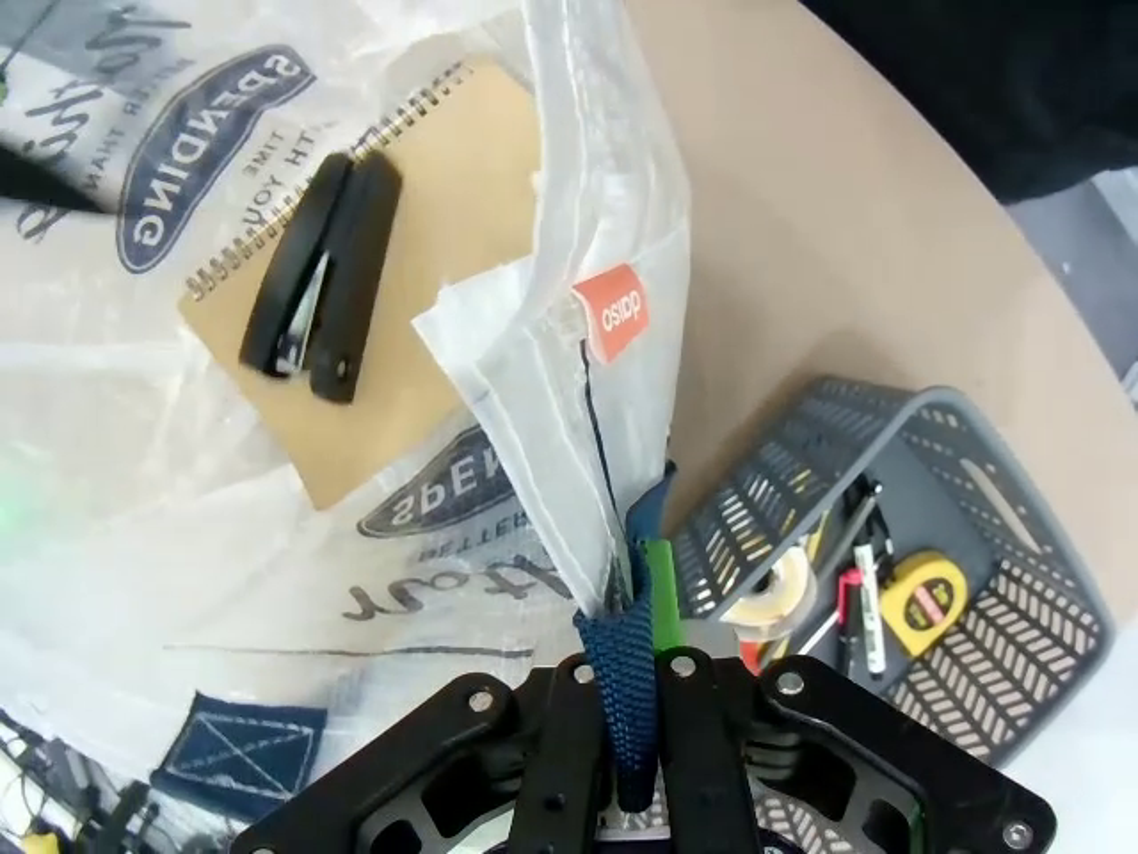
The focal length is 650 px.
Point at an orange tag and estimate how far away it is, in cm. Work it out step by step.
Pixel: (614, 298)
Opposite edges: (603, 272), (625, 347)
Span in pixels = √((625 − 603)² + (347 − 272)²) = 78 px
True span ≈ 1.6 cm
Distance from the camera = focal length × true span ÷ span in pixels = 650 × 1.6 ÷ 78 = 13.3 cm
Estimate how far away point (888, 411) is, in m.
0.25
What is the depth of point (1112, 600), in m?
0.41
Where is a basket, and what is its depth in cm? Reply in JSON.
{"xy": [1028, 639], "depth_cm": 30.3}
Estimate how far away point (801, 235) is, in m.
0.35
